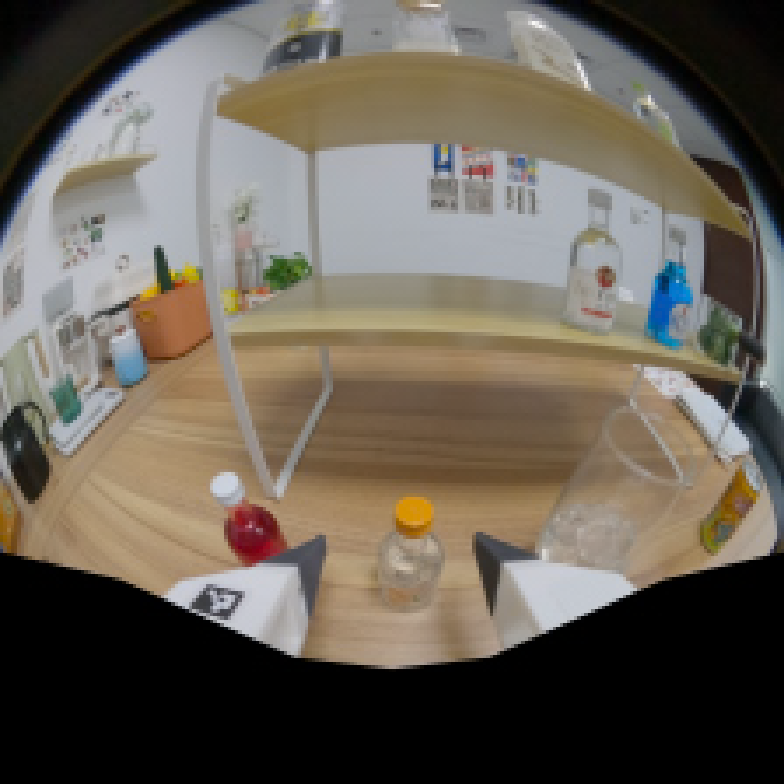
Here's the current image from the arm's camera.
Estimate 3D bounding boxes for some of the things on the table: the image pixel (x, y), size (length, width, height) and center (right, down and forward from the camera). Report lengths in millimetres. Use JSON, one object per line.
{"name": "clear bottle with orange cap", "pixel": [411, 561], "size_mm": [33, 30, 98], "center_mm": [11, 101, 148]}

